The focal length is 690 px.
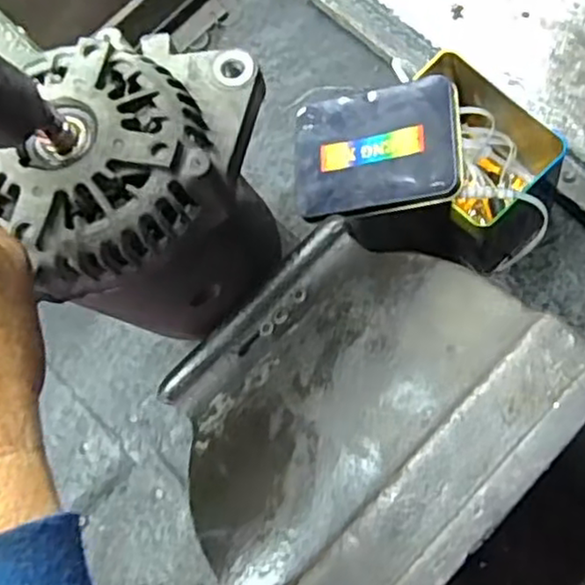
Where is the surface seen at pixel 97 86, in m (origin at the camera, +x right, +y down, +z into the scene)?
(-0.083, -0.092, 0.328)

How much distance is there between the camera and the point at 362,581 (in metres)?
0.292

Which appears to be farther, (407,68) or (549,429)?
(407,68)

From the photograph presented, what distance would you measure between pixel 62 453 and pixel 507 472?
1.435ft

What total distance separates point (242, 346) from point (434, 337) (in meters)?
0.136

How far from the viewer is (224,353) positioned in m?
0.419

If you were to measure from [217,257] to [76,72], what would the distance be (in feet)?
0.352

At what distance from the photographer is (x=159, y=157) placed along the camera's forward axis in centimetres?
31.2

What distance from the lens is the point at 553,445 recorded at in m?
0.279

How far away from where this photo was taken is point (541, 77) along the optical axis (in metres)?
0.570

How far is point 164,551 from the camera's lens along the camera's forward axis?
1.947ft

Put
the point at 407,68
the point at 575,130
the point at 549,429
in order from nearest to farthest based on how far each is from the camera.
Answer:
the point at 549,429, the point at 575,130, the point at 407,68

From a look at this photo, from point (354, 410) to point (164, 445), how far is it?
335 millimetres

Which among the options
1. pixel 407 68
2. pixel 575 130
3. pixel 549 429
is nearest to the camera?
pixel 549 429

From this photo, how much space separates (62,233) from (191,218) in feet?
0.174

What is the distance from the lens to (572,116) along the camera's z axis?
0.553m

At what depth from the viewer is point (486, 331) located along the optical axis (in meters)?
0.310

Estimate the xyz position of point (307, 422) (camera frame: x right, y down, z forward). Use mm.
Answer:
(9, 62, 335)

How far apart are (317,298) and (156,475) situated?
11.33 inches

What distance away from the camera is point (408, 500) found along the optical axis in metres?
0.295

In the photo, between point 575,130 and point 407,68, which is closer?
point 575,130

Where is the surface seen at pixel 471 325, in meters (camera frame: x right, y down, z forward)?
(0.085, 0.015, 0.315)

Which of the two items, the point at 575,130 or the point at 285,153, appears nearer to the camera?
the point at 575,130
